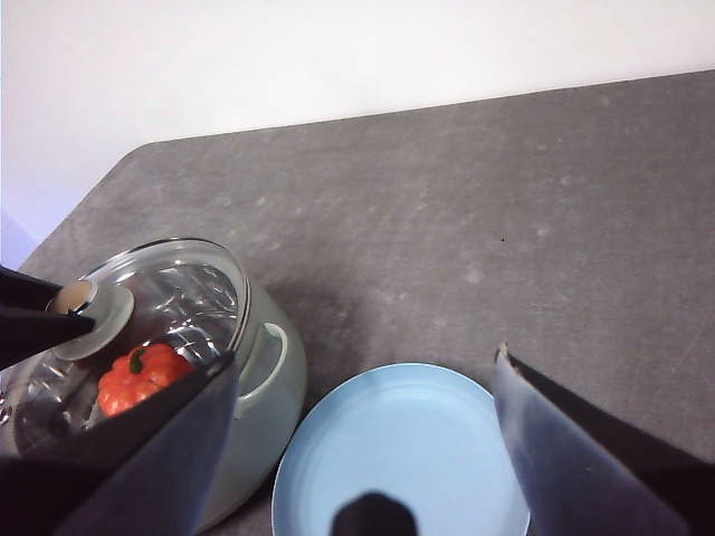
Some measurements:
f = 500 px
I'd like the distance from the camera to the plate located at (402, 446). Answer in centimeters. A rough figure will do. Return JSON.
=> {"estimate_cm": 42}
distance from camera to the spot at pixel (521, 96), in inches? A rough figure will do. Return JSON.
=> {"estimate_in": 28}
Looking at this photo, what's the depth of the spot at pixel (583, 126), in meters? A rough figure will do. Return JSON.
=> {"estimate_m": 0.62}
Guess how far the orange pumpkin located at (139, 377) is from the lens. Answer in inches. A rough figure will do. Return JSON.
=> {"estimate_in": 17}
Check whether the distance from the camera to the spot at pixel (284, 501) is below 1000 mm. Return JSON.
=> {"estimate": true}
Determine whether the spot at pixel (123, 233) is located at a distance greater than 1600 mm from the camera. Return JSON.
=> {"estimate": false}
